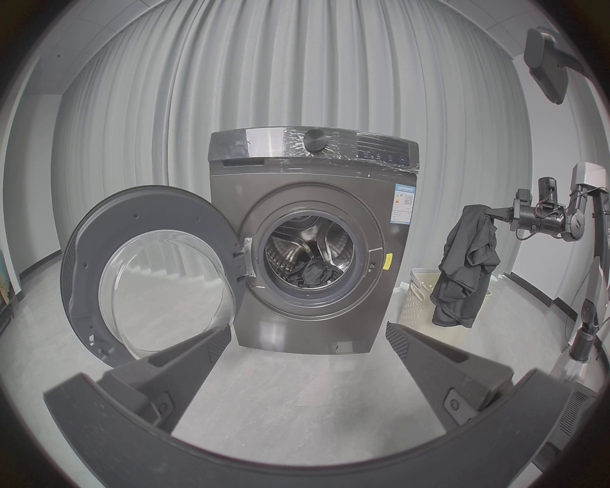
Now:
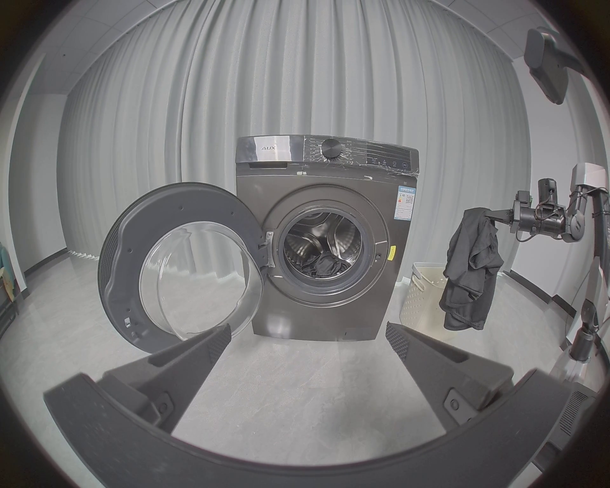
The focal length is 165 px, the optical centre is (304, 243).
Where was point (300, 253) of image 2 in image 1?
[290, 257]
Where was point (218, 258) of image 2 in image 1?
[184, 270]
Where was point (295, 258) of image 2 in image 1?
[285, 263]
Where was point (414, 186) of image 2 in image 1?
[413, 184]
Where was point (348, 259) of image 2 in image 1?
[340, 265]
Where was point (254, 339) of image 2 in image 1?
[240, 350]
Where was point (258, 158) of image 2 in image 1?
[232, 155]
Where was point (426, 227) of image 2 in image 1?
[426, 229]
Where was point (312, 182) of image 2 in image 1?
[294, 180]
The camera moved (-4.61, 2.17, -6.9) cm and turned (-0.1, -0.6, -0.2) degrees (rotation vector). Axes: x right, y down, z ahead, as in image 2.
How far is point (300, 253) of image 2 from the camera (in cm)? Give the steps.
Match in image 1: (290, 257)
Lens distortion: small
Corrected for the turn = (290, 257) rotated by (0.1, 0.6, 0.2) degrees = (292, 257)
Parallax in x = 292 - 300 = -8 px, too small to triangulate
Depth ≈ 85.9 cm
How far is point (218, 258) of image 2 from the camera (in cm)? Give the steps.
Match in image 1: (184, 270)
Lens distortion: too large to triangulate
Depth ≈ 38.9 cm
